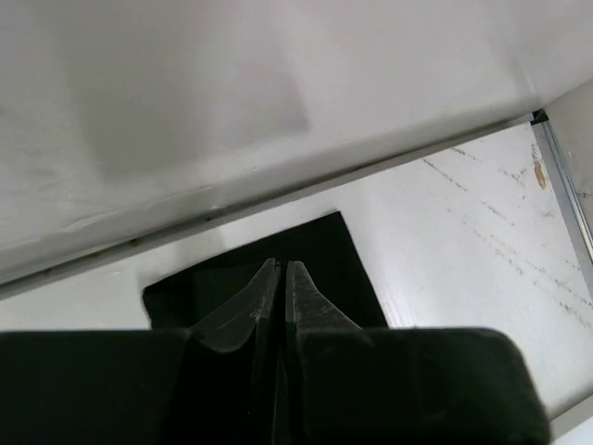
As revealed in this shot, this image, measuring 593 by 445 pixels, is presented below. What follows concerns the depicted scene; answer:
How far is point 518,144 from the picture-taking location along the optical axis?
0.377 meters

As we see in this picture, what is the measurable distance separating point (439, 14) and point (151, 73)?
101 mm

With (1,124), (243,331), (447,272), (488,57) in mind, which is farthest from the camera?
(447,272)

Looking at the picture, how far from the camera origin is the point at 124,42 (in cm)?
8.9

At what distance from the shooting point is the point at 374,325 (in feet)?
1.154

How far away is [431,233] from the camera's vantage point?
364 mm

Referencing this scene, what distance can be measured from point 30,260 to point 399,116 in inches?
12.74

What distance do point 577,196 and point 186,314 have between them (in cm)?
42.1

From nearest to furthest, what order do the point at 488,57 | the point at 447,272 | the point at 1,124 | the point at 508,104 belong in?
the point at 1,124
the point at 488,57
the point at 508,104
the point at 447,272

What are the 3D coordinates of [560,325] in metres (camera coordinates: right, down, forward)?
(0.273, 0.103, 0.376)

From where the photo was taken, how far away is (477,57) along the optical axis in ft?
0.580

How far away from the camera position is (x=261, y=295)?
0.335 ft

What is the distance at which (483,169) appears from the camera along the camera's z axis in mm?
372

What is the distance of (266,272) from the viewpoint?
0.413ft

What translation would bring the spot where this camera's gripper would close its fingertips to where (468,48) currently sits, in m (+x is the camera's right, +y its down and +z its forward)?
(0.083, -0.097, 0.013)

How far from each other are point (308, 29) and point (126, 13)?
0.052 metres

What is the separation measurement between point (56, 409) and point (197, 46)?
9.8 cm

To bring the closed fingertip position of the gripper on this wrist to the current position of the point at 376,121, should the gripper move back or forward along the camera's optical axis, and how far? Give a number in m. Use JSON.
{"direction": "forward", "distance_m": 0.083}

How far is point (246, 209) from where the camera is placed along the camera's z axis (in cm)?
35.8

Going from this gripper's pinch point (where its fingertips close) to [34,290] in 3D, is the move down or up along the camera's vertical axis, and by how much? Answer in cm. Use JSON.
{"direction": "down", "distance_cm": 4.2}

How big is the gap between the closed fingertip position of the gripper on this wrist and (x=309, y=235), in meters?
0.201

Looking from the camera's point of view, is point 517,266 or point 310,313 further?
point 517,266

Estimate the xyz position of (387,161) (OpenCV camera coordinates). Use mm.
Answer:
(91, -68, 371)

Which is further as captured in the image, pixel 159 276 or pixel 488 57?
pixel 159 276

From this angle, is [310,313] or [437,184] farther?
[437,184]

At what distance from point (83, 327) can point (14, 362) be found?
0.356 m

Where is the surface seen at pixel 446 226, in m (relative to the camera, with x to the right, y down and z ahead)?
(0.149, -0.001, 0.366)
